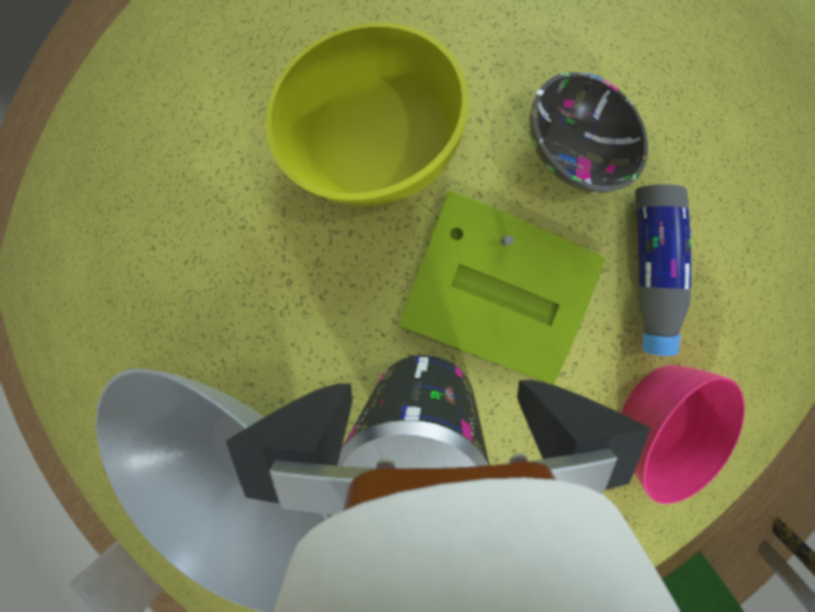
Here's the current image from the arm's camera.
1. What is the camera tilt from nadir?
9°
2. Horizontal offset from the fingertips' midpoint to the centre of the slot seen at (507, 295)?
57 mm
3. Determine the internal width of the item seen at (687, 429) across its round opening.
103 mm
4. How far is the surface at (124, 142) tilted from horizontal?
0°
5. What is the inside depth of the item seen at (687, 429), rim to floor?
59 mm
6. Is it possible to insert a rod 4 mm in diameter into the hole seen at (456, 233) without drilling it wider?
yes
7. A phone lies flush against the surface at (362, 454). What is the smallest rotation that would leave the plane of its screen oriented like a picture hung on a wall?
89°
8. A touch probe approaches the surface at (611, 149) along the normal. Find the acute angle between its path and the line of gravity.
44°
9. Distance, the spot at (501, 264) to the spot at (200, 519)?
352 mm
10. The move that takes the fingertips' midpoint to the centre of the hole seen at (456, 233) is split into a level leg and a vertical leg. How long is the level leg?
76 mm
